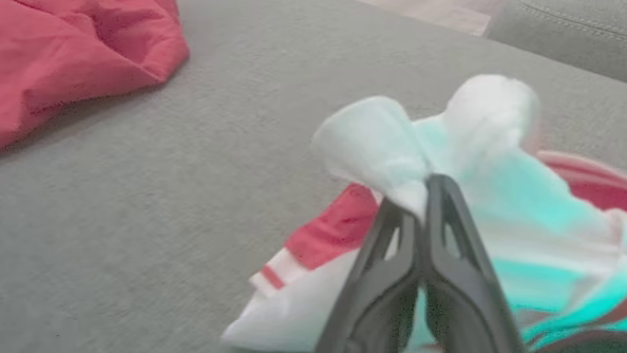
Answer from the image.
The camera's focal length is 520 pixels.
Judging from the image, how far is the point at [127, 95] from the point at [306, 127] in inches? 4.7
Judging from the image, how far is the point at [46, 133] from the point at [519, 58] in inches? 11.2
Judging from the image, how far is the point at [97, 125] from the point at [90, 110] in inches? 0.8
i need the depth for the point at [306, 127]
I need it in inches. 10.9
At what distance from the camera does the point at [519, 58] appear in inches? 12.9
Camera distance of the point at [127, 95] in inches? 13.0
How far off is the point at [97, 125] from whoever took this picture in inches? 12.1
